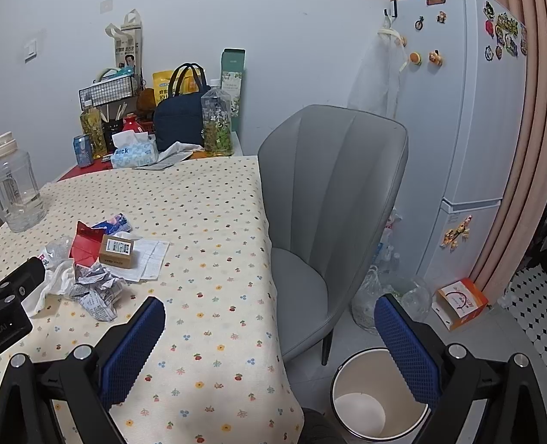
- Can you tell how far the spot at pixel <214, 125> is from the camera? [cm] Leave out the unit.
= 71.0
- What distance separates the grey chair located at <333, 201> from the white trash bin located at <376, 395>? [cm] Leave out the unit.
= 59.5
- closest to cam between the spot at pixel <435, 112> and the white fridge located at <467, 120>?
= white fridge located at <467, 120>
- I need to know which of the grey chair located at <333, 201> and the spot at pixel <236, 208> is farther from the camera.
= grey chair located at <333, 201>
- how far away is the white trash bin located at <376, 395> from the camera in this shot
[cm] Leave out the unit.
= 62.2
- What's the range from the camera to the spot at pixel <328, 304>? [cm] Leave out the unit.
= 66.3
- Depth of the spot at pixel <95, 283> from the viewer? [cm] Leave out the unit.
= 24.9
